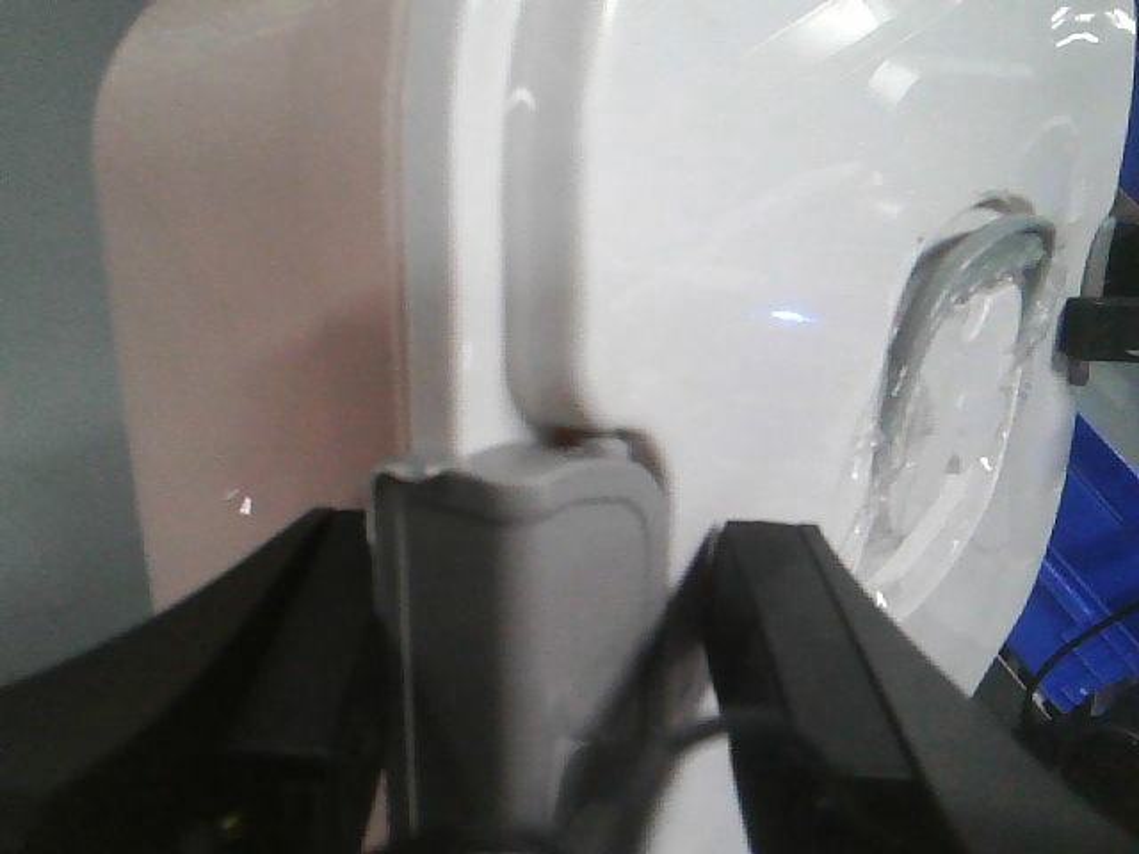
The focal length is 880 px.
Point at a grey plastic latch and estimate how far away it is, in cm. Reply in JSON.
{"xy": [520, 555], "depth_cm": 8.5}
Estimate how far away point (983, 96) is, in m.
0.168
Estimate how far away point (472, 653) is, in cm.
9.0
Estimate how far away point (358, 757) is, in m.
0.087
